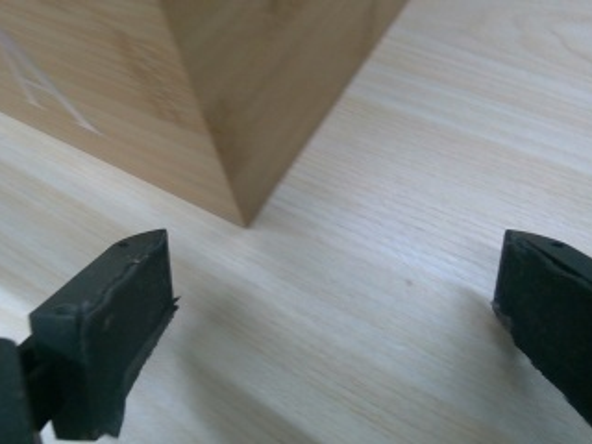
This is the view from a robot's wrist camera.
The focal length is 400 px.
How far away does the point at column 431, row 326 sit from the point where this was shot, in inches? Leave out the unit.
4.0
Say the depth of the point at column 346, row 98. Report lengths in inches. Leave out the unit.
5.8
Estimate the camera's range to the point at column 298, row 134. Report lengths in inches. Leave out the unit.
5.0
